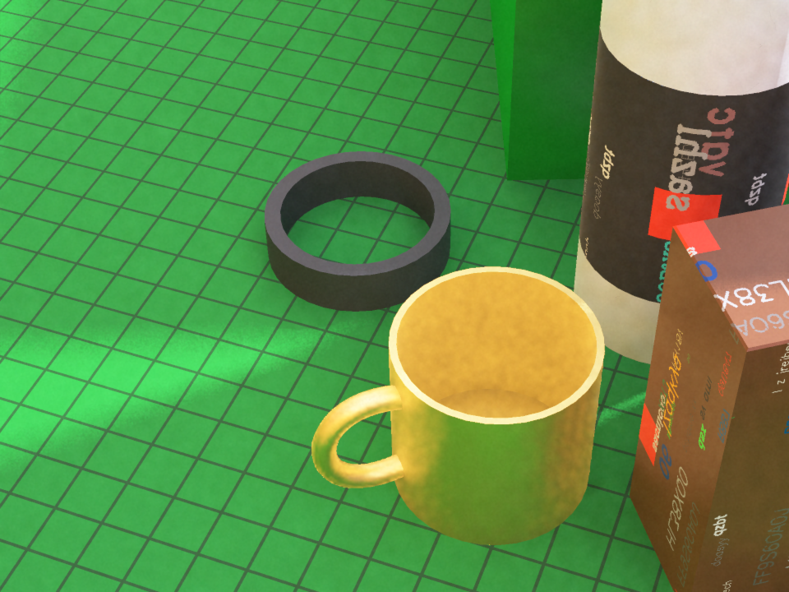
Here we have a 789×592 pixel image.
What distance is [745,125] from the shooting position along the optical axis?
22.05 inches

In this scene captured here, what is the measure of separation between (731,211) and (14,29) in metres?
0.472

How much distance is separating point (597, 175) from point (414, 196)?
0.451ft

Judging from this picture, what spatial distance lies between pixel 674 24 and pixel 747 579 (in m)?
0.215

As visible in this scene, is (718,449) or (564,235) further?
(564,235)

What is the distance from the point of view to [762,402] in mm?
476

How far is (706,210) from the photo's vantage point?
23.23 inches

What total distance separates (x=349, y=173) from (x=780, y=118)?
0.244 m

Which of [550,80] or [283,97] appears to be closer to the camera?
[550,80]

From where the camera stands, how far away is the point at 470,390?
2.116ft

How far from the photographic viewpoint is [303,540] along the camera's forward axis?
0.594 meters

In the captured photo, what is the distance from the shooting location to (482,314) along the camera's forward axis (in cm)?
61.1

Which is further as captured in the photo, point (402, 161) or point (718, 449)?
point (402, 161)

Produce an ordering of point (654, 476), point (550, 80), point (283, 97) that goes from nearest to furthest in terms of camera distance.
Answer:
point (654, 476) → point (550, 80) → point (283, 97)

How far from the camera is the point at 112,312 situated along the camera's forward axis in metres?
0.690

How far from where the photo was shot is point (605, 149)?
60.0 cm

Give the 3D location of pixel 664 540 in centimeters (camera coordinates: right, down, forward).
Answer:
(10.8, 9.8, 57.1)

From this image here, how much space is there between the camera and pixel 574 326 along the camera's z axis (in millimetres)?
590

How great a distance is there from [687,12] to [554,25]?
16.3 cm

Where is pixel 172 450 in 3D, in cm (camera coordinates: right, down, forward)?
(-9.8, 6.8, 62.9)

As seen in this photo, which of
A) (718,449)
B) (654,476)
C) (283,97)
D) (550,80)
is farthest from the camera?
(283,97)

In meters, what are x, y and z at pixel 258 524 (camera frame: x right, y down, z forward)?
(-0.057, 0.096, 0.600)

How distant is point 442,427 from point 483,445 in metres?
0.017
